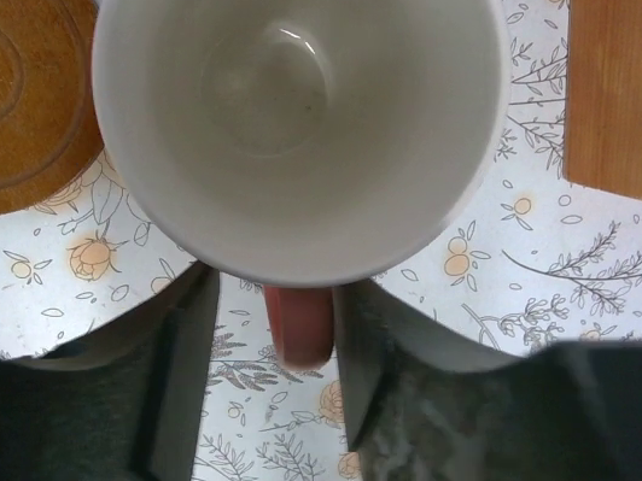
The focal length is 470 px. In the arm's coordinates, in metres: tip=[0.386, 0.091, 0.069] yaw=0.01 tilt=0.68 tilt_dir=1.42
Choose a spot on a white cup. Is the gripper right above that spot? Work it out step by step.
White cup: pixel (302, 68)
Spot straight below the gripper: (273, 265)
Offset right in the image ≈ 0.013 m
Offset up in the image ≈ 0.062 m
Image right, in the arm's axes = (cos(yaw), sin(yaw)) = (cos(0.01), sin(0.01)) = (1.000, 0.010)
Image up, in the arm's axes = (-sin(yaw), cos(yaw)) = (-0.010, 1.000)
Move = offset right × image right + offset up × image up = 0.013 × (1.000, 0.010) + 0.062 × (-0.010, 1.000) = (0.012, 0.062) m
Target = tip + move = (0.386, 0.091) + (0.012, 0.062) = (0.398, 0.153) m
Distance to move = √(0.012² + 0.062²) = 0.063 m
Lined up (within 0.02 m)? 0.063 ≥ 0.02, so no
